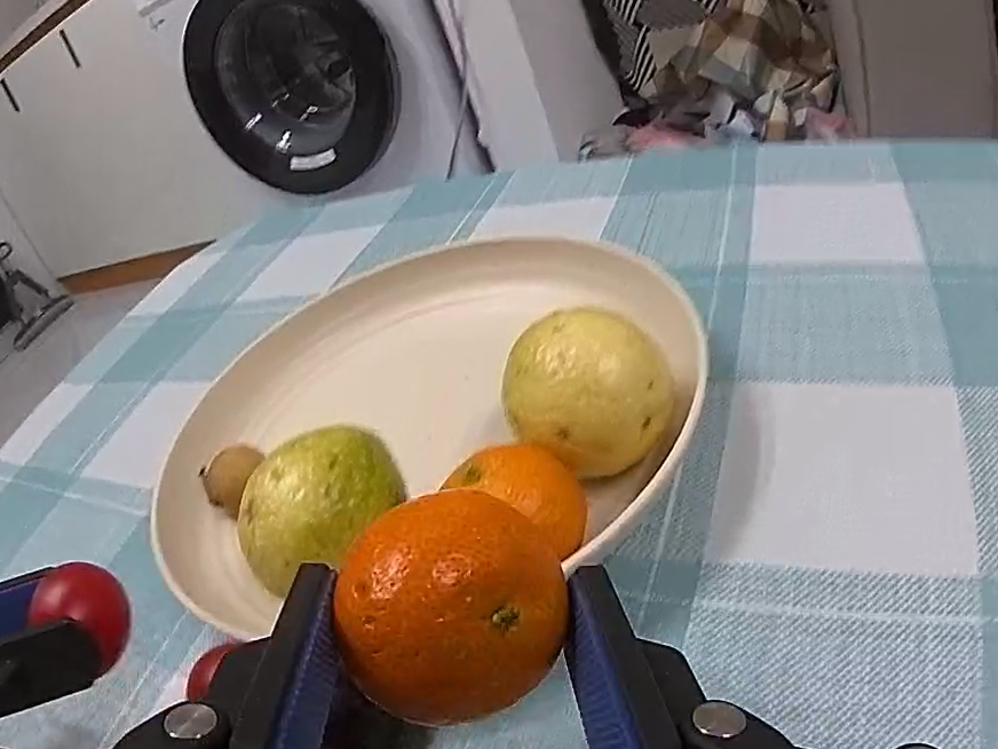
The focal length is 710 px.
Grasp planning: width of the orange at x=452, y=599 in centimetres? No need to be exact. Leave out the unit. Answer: 4
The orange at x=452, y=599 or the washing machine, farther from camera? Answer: washing machine
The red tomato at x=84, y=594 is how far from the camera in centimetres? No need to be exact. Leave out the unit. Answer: 16
